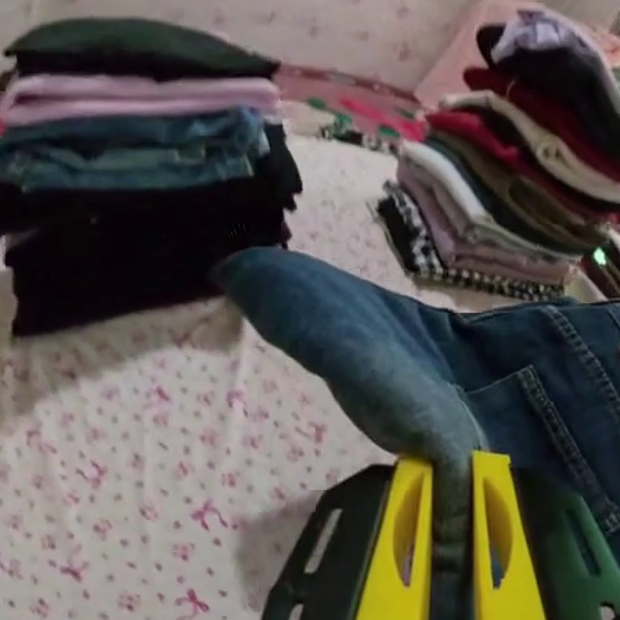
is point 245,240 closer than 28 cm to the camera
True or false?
False
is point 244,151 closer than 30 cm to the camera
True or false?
False
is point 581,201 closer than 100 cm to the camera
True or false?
True
